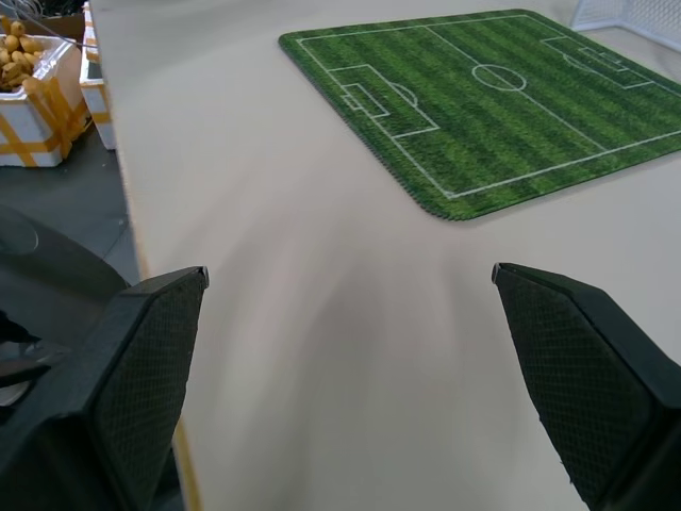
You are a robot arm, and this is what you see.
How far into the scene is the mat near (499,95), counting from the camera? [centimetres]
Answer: 26 cm.
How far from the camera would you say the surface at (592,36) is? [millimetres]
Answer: 343 mm.
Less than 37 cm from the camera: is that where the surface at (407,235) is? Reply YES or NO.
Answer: YES.
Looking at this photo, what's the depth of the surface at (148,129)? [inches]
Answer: 8 in.
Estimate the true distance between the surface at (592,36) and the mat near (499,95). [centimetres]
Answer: 16 cm.
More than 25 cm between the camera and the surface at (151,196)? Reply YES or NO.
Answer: NO.
